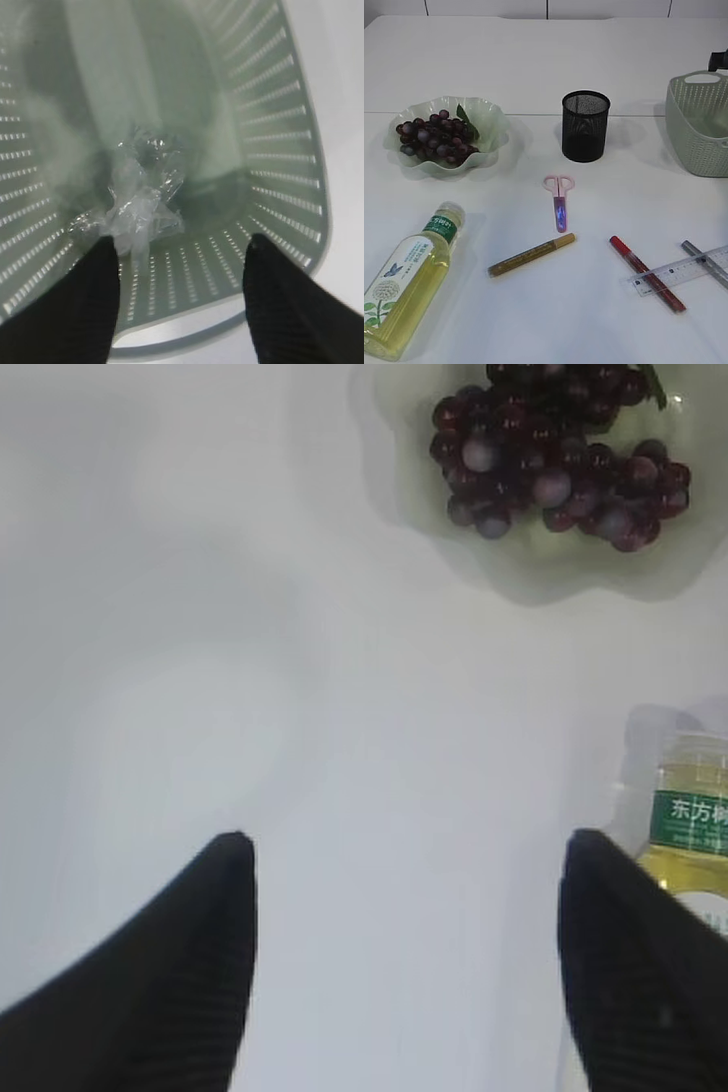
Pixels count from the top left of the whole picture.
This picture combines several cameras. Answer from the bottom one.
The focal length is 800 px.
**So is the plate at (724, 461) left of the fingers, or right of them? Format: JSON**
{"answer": "right"}

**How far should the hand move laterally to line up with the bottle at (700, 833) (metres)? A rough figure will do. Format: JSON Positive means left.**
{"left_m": -0.14}

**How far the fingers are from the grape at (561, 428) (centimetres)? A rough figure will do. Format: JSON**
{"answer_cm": 34}

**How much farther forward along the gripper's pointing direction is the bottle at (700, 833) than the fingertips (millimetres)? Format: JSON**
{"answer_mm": 228}

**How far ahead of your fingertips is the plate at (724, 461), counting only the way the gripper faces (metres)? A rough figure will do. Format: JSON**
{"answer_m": 0.37}

